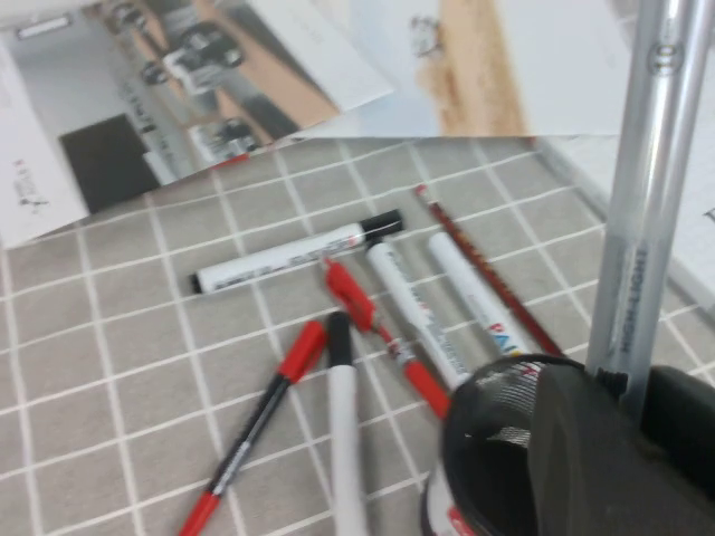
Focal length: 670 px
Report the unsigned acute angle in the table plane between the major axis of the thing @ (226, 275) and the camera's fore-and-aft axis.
63 degrees
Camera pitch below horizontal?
55 degrees
